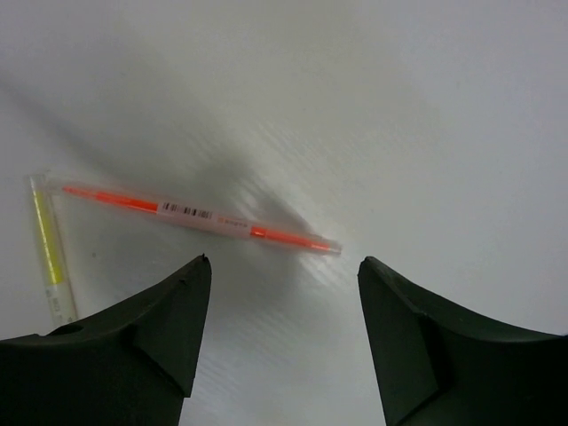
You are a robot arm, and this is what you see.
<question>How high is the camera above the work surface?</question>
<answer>190mm</answer>
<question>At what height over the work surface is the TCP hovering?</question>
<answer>46mm</answer>
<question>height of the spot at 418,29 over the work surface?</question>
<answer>0mm</answer>
